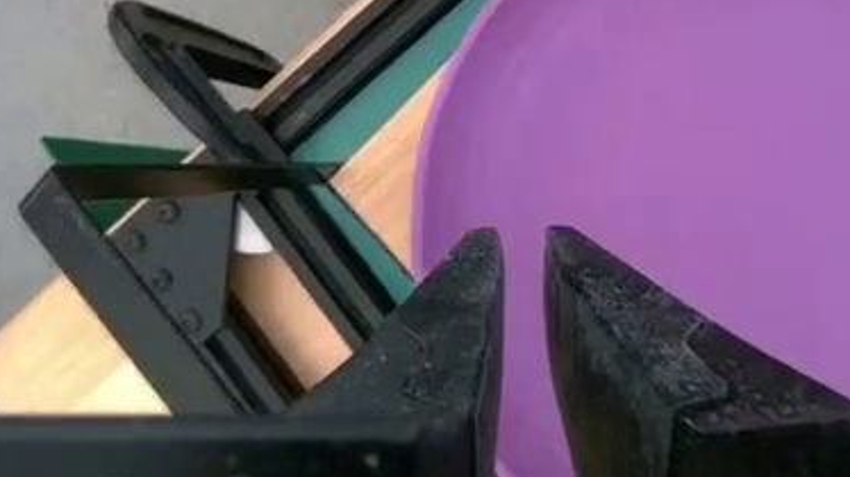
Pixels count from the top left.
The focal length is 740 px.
Is the gripper currently to the right of the round pink plastic plate at (817, 76), so that it must move left? Answer yes or no.
Answer:
No
Measured only along the gripper's pointing direction, how far away from the fingertips is the round pink plastic plate at (817, 76)? (in inches)
Answer:
5.3
